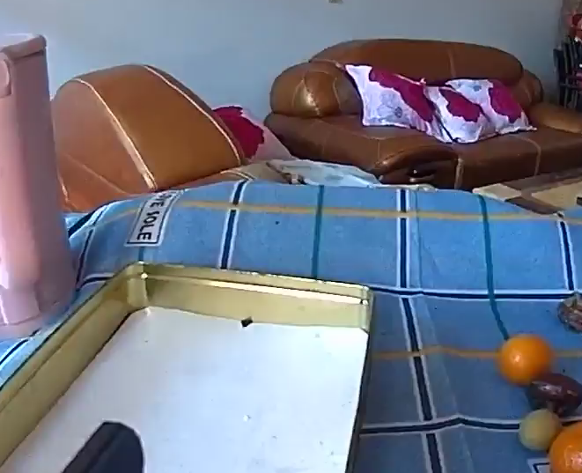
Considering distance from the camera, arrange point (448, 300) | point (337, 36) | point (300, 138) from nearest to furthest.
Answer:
point (448, 300) < point (300, 138) < point (337, 36)

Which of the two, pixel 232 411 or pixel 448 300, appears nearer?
pixel 232 411

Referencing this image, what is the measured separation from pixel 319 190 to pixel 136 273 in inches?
7.57

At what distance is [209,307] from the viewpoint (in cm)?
41.3

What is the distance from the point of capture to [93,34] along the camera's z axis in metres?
2.24

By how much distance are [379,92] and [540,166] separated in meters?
1.00

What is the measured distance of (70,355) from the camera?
0.34 m

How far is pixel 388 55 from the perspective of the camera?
2873 mm

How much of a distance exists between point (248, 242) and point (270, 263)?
0.03 metres

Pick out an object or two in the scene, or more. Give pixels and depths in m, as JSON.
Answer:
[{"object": "gold-rimmed tray", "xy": [239, 278], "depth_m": 0.397}]

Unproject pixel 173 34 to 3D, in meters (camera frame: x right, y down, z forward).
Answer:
(-0.586, -0.974, 2.449)

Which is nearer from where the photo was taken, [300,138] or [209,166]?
[209,166]

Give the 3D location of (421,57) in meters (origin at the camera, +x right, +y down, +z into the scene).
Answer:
(0.740, -1.063, 2.986)

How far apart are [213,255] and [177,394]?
0.524 ft

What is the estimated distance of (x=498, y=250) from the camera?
18.10 inches

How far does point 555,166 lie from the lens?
279.8 centimetres

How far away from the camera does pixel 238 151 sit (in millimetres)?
1355

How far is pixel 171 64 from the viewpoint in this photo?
8.205ft
